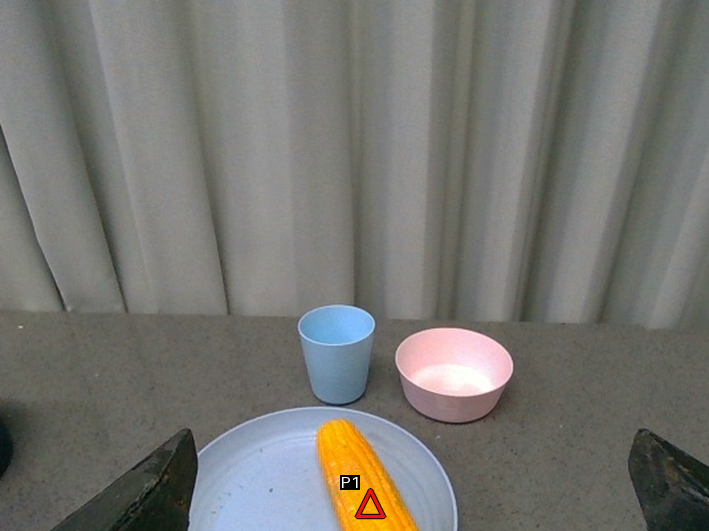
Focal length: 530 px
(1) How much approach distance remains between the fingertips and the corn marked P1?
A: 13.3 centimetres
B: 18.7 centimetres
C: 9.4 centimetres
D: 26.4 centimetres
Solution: B
